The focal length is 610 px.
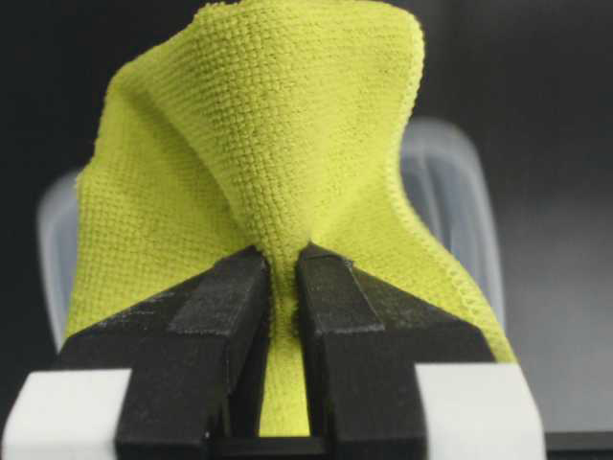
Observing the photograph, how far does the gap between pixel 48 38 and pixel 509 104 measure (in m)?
0.243

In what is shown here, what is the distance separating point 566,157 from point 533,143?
1.9cm

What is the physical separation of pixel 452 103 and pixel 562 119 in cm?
5.9

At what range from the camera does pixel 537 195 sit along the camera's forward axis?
330mm

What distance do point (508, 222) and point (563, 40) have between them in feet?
0.326

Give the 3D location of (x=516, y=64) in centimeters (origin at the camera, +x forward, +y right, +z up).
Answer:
(32.0, 11.6, 8.5)

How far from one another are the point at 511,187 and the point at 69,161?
236 millimetres

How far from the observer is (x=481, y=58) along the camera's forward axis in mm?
321

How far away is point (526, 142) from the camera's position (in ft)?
1.067

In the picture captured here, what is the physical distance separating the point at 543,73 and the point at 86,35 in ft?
0.782

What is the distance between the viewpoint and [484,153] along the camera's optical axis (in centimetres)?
32.8

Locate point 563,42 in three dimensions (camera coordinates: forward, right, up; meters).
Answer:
(0.317, 0.140, 0.096)

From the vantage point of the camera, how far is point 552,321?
1.138ft

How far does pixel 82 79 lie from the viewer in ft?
1.026

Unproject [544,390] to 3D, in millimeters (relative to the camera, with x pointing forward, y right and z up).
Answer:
(357, 146, -97)

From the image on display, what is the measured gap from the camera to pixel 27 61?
1.033 ft

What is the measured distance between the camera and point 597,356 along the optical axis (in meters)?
0.350

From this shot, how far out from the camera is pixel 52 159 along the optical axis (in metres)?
0.318
